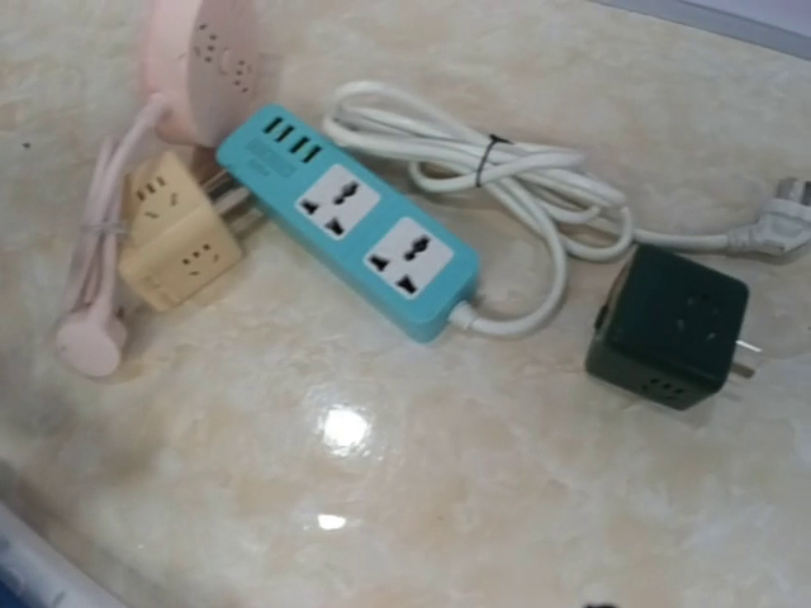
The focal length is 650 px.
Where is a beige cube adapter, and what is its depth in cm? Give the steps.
Location: (179, 246)
Opposite edges: (120, 261), (209, 202)
Span in pixels = sqrt((209 - 120)**2 + (261 - 202)**2) = 107 px
Physical span ~ 5.2 cm
Depth = focal length * physical span / span in pixels = 650 * 5.2 / 107 = 31.6 cm
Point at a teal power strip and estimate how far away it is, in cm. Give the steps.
Location: (378, 241)
Opposite edges: (317, 256), (381, 180)
Span in pixels = sqrt((381 - 317)**2 + (256 - 180)**2) = 99 px
Physical span ~ 5.2 cm
Depth = focal length * physical span / span in pixels = 650 * 5.2 / 99 = 34.1 cm
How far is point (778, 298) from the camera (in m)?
0.331
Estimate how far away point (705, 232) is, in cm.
34.8
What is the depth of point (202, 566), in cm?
30.2
